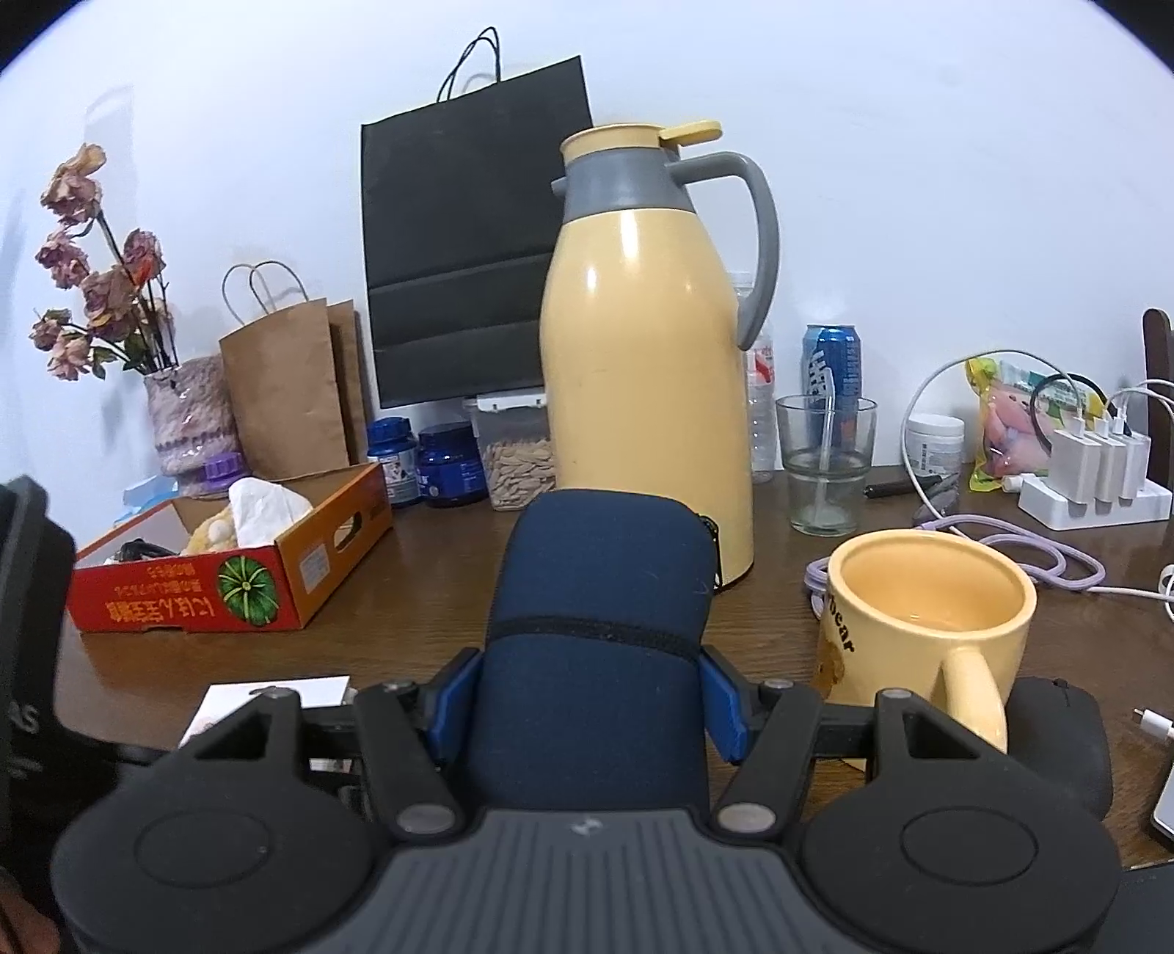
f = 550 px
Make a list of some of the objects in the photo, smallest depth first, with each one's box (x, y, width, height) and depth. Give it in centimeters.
- yellow mug: [813, 529, 224, 223], 22.0 cm
- yellow thermos jug: [540, 121, 239, 465], 29.5 cm
- red cardboard box: [68, 465, 324, 167], 34.2 cm
- clear drinking glass: [776, 395, 101, 141], 38.9 cm
- black paper bag: [361, 57, 231, 350], 44.5 cm
- blue drink can: [801, 325, 61, 73], 49.9 cm
- clear plastic container: [464, 389, 91, 122], 52.4 cm
- brown paper bag: [220, 299, 131, 182], 56.2 cm
- flower vase: [144, 354, 97, 142], 56.3 cm
- brown paper bag: [327, 301, 42, 164], 57.4 cm

